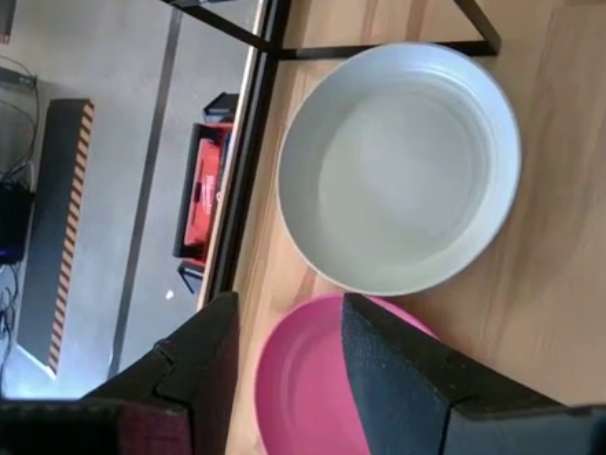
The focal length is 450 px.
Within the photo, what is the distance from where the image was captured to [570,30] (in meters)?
0.318

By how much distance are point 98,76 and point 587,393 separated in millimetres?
2410

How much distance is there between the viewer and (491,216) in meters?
0.318

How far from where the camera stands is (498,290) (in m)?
0.331

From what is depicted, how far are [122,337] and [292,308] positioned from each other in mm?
1805

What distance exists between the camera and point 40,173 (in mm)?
2454

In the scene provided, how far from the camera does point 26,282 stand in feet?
8.149

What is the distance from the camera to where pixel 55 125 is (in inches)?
93.85

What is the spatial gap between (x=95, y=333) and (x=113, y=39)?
1.452 m

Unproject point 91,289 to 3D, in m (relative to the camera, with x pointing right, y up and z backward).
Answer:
(-1.053, -0.308, -2.107)

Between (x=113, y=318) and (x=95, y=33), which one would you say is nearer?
(x=113, y=318)

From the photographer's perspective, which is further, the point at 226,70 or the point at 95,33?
the point at 95,33

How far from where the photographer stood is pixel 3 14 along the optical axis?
2880 millimetres

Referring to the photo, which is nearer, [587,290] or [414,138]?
[587,290]

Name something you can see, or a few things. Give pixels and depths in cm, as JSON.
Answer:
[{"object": "magenta plate", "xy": [329, 377], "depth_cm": 39.4}, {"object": "light grey plate", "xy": [399, 164], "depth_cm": 37.4}]

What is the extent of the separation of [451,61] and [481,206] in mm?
107

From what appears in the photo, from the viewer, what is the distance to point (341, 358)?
389 millimetres

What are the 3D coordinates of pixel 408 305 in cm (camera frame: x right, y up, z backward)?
(8.3, -6.3, -36.5)
